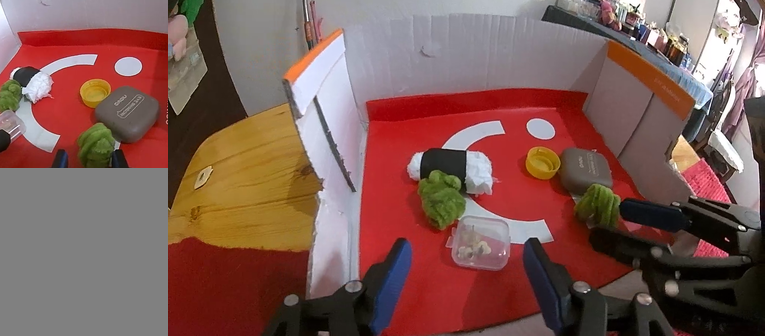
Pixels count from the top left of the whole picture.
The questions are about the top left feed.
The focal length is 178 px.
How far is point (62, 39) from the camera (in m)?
0.235
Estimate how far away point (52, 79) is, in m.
0.210
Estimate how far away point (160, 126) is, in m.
0.149
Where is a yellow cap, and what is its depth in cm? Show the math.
Position in the image: (95, 93)
Edge pixels: (82, 102), (105, 80)
Span in pixels = sqrt((105 - 82)**2 + (102 - 80)**2) = 32 px
Physical span ~ 3.2 cm
Depth = focal length * physical span / span in pixels = 178 * 3.2 / 32 = 17.8 cm
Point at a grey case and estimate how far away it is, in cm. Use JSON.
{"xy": [125, 113], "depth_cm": 14.2}
